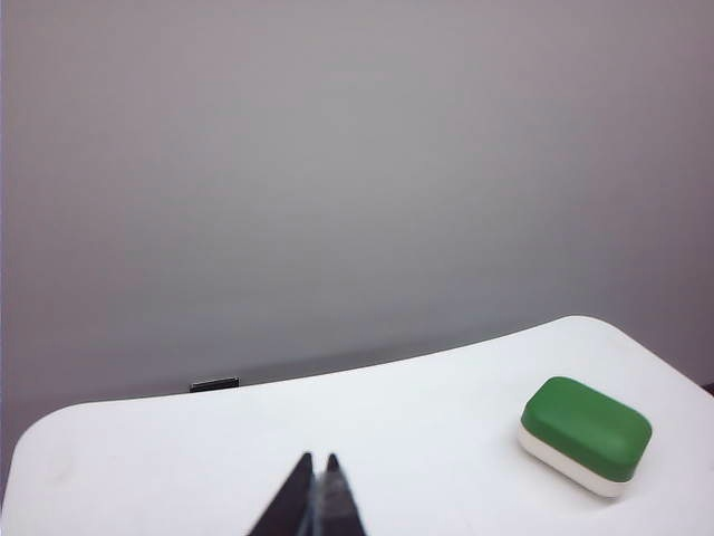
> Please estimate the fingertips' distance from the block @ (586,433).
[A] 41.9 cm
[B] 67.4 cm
A
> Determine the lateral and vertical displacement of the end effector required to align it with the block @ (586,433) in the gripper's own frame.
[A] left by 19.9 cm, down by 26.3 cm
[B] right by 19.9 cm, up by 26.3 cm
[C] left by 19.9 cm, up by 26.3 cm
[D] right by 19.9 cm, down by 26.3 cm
D
